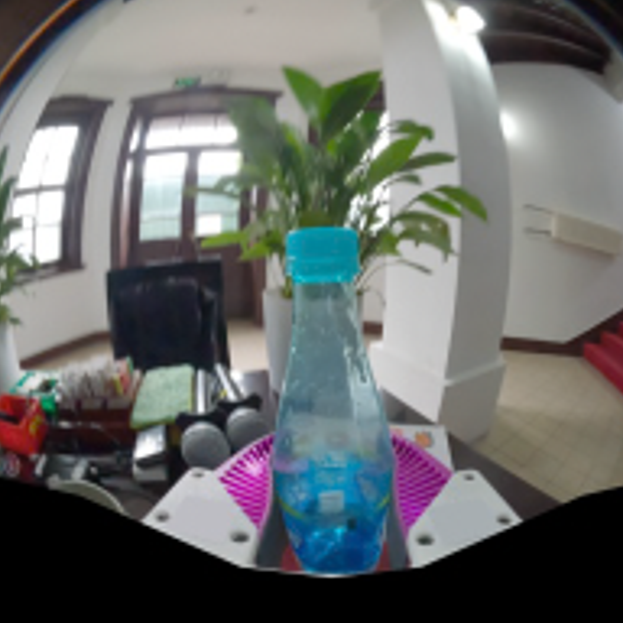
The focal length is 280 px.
(1) From this vantage point, how far off is the chair at column 170, row 316?
A) 0.53 metres
B) 0.26 metres
C) 0.37 metres
D) 0.75 metres
Solution: D) 0.75 metres
(2) Depth ordering question: the pillar at column 478, row 173 in front of the point at column 134, row 128 relative to the camera?
A) No
B) Yes
Solution: B) Yes
(3) What depth does the camera see the point at column 546, row 319 at?
A) 2.32 metres
B) 3.74 metres
C) 6.02 metres
Solution: A) 2.32 metres
(4) Roughly how far is the point at column 524, row 381 from the chair at column 170, row 316 in the actual scene?
A) 2.41 metres
B) 4.98 metres
Solution: A) 2.41 metres
(5) delta depth the point at column 546, row 157 vs the point at column 459, row 150?
A) 1.91 metres
B) 3.11 metres
C) 1.17 metres
Solution: C) 1.17 metres
(6) Quick one: depth of the point at column 342, row 494?
A) 0.08 metres
B) 0.06 metres
Solution: A) 0.08 metres
(7) What is the depth value of the point at column 163, row 225?
A) 6.50 metres
B) 29.63 metres
C) 13.88 metres
D) 3.05 metres
Solution: D) 3.05 metres
(8) What is the depth value of the point at column 524, row 381?
A) 4.63 metres
B) 7.52 metres
C) 1.76 metres
D) 2.85 metres
Solution: C) 1.76 metres
